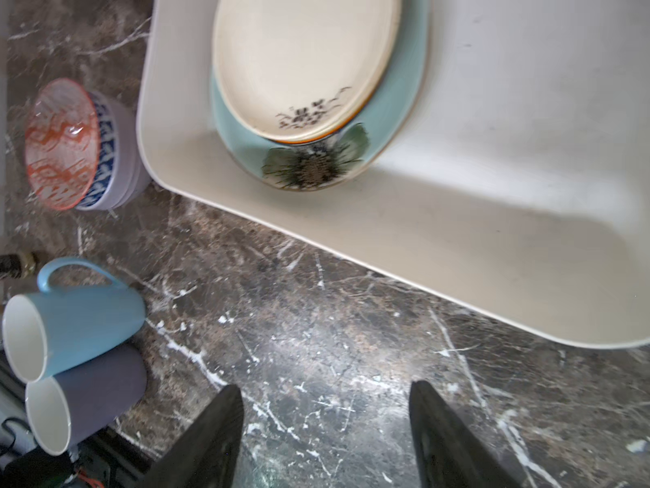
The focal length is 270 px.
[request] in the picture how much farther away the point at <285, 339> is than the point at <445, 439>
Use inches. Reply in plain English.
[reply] The point at <285, 339> is 8.3 inches farther back.
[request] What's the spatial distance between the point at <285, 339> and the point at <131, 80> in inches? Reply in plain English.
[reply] Roughly 13.8 inches in a straight line.
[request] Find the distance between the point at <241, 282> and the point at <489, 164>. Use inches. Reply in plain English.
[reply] Around 9.8 inches, point to point.
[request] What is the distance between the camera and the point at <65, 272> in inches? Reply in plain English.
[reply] Roughly 16.6 inches.
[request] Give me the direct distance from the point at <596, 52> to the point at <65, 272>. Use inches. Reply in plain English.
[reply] They're about 25.3 inches apart.
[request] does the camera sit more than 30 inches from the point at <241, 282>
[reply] no
